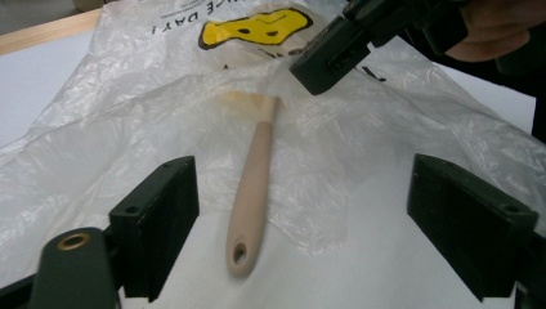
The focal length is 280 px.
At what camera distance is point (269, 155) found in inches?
9.26

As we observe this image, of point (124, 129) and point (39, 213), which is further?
point (124, 129)

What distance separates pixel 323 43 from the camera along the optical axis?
142mm

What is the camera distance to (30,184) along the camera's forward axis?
7.83 inches

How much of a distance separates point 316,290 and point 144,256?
131 millimetres

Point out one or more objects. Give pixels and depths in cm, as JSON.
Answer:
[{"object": "wooden-handled utensil", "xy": [251, 189], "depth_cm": 20.5}]

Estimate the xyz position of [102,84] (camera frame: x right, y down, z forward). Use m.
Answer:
(-0.172, -0.071, 0.279)

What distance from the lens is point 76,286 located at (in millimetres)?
49

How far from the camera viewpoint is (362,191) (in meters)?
0.222

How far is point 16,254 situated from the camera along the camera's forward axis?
0.168m

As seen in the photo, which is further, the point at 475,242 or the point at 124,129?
the point at 124,129

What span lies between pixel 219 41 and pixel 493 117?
0.948 ft

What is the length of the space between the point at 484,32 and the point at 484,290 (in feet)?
0.455

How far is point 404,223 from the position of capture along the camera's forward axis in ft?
0.676

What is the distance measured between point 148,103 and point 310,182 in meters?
0.169

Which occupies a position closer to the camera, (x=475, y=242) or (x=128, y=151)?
(x=475, y=242)

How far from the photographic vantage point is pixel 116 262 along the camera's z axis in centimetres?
6.3

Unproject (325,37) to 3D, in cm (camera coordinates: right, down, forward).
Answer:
(2.7, -6.0, 14.4)
